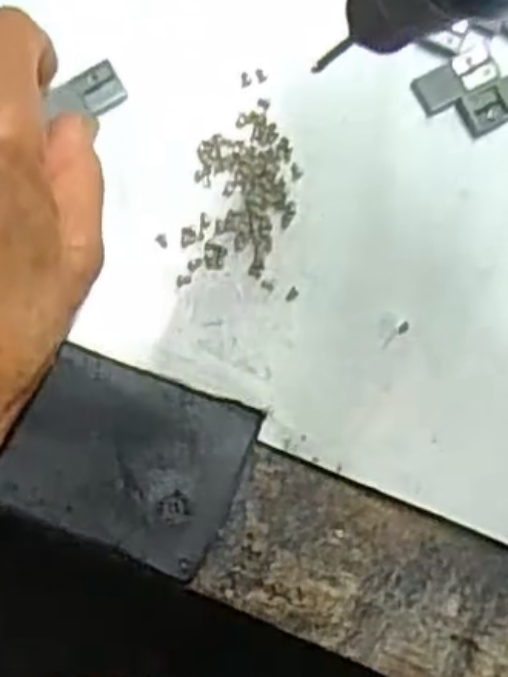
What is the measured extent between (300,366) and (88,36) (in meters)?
0.125

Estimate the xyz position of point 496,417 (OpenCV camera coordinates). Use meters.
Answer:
(0.078, 0.026, 0.301)

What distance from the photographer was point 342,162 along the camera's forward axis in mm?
305

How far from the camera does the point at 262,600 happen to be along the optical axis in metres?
0.284

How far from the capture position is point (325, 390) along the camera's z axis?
292mm

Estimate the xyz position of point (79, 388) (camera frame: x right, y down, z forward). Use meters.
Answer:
(-0.052, 0.015, 0.267)

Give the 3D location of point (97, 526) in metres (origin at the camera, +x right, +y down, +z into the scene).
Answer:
(-0.047, 0.056, 0.265)

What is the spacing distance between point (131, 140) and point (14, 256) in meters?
0.087

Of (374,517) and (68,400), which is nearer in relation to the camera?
(68,400)

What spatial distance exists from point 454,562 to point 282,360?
3.45 inches

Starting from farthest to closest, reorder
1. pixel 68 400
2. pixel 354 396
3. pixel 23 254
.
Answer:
pixel 354 396
pixel 68 400
pixel 23 254

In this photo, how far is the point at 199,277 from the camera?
0.957ft

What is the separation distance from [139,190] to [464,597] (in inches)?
6.67

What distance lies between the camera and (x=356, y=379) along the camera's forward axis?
0.965 ft

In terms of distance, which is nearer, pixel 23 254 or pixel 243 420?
pixel 23 254

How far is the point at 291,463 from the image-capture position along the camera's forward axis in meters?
0.292

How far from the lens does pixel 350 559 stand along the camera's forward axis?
0.292 m

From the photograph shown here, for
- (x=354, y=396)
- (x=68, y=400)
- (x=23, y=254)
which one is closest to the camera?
(x=23, y=254)

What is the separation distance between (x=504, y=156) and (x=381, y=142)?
4.3cm

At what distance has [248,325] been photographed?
0.293 m

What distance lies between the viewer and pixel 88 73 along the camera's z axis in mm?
288

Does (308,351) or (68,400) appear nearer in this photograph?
(68,400)

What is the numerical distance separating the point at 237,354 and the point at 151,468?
4.7cm
